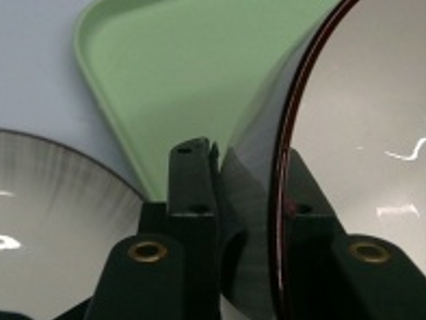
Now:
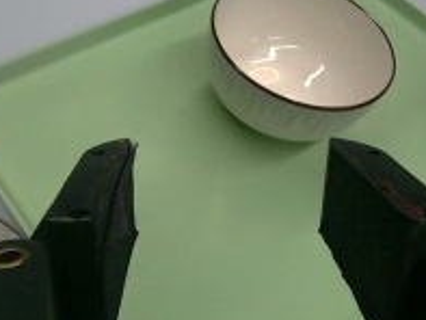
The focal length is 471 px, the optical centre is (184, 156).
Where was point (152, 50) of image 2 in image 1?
out of view
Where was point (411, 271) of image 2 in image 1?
on the gripper
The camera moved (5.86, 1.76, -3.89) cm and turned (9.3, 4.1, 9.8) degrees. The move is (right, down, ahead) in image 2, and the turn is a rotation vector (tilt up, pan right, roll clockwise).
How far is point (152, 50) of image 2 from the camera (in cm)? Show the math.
Match in image 1: out of view, so can't triangulate
Depth by eye ≈ 34.4 cm
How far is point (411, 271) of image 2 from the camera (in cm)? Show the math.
Match in image 1: it moves with the camera, so can't triangulate
Depth by eye ≈ 7.3 cm
